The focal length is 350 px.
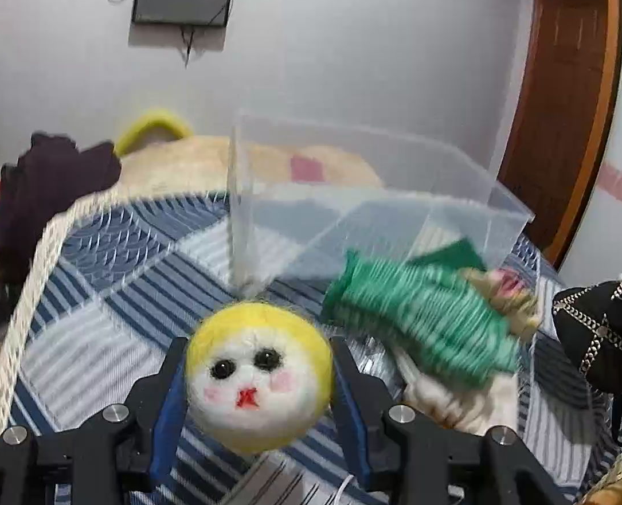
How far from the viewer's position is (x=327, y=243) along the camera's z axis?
0.235m

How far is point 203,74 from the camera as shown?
1340mm

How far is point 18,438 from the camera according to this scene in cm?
5.2

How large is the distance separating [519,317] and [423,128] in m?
1.912

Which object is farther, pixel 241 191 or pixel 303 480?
pixel 241 191

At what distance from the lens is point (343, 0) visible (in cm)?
135.0

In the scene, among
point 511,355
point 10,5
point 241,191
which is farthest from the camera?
point 10,5

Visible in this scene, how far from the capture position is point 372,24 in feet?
4.790

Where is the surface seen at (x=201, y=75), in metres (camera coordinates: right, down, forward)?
(-0.451, -0.773, 1.340)

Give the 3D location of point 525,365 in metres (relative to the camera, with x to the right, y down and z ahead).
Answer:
(0.178, 0.089, 0.238)

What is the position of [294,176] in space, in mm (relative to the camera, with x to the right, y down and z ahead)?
(-17, -80, 366)

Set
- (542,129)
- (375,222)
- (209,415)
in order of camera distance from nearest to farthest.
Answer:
(209,415), (375,222), (542,129)

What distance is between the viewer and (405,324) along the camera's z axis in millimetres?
169

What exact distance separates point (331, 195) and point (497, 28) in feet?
7.696

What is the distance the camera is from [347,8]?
54.29 inches

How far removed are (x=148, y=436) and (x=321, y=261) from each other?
0.187 meters

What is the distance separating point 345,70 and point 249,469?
5.663ft

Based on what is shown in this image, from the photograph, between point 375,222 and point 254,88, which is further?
point 254,88

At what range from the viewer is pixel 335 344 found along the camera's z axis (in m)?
0.115

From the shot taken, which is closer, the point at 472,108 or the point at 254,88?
the point at 254,88

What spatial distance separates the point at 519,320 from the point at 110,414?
0.219m

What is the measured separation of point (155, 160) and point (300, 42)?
1060mm

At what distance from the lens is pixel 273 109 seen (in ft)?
5.057
